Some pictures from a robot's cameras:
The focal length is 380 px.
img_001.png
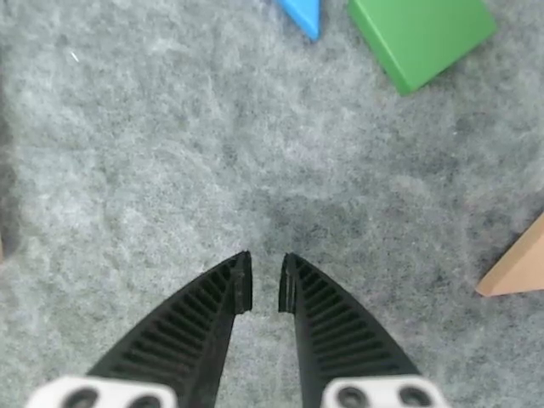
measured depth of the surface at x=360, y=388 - 0.074 metres
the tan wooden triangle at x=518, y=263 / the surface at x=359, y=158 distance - 0.067 metres
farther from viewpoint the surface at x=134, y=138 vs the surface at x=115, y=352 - the surface at x=134, y=138
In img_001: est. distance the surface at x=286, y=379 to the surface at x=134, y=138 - 0.102 metres
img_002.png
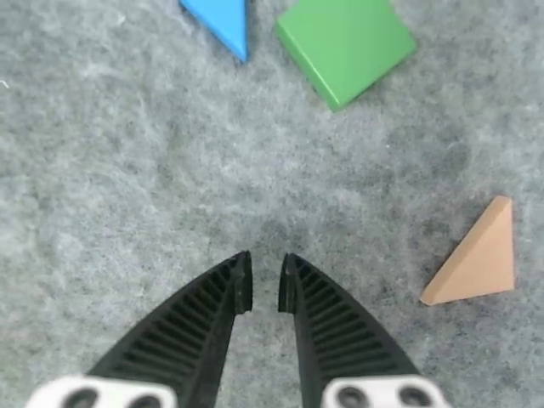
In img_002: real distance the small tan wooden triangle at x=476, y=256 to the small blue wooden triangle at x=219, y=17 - 0.120 metres
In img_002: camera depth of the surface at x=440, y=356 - 0.148 metres
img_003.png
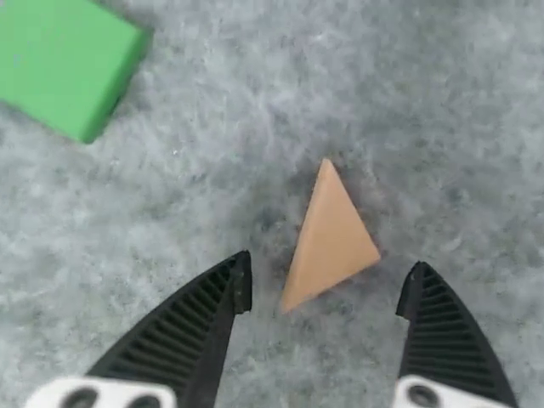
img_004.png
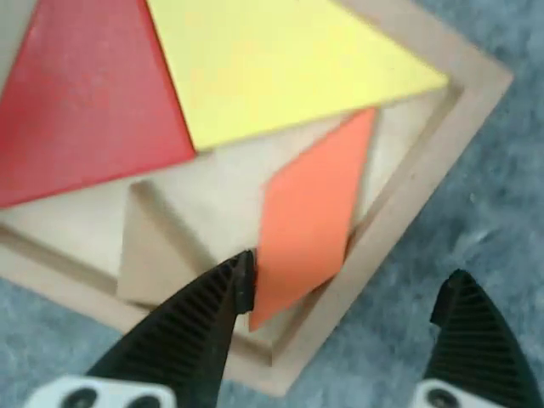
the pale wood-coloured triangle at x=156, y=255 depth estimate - 0.116 metres
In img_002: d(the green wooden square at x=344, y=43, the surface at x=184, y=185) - 0.072 metres
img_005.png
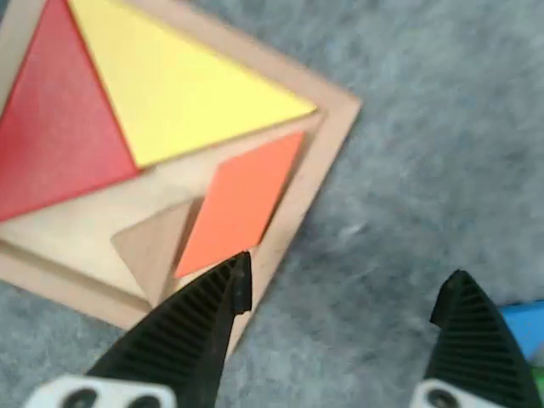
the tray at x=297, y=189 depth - 0.148 metres
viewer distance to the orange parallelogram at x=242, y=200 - 0.147 metres
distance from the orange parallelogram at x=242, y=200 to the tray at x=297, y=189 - 0.022 metres
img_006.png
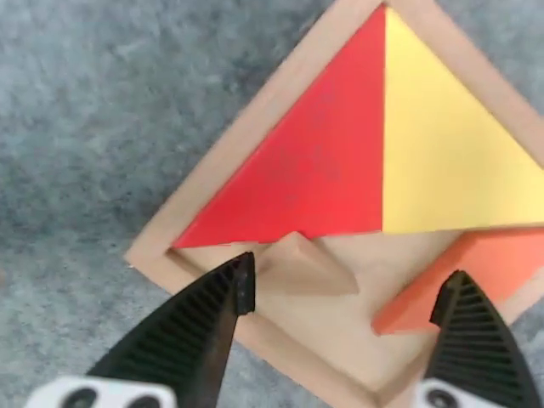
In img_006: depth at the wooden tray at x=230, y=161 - 0.119 metres
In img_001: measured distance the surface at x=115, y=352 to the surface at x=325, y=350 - 0.046 metres
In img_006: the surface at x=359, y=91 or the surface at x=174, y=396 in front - the surface at x=174, y=396
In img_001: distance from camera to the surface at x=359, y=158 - 0.135 metres
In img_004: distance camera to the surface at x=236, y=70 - 0.097 metres
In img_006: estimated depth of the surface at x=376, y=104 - 0.115 metres
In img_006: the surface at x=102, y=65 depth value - 0.117 metres
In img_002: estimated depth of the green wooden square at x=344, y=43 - 0.127 metres
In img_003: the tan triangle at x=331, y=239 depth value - 0.114 metres
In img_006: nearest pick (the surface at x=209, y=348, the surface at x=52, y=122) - the surface at x=209, y=348
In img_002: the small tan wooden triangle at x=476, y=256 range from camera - 0.138 metres
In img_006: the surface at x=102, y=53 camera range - 0.116 metres
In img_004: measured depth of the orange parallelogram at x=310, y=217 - 0.111 metres
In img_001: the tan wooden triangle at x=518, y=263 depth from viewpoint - 0.135 metres
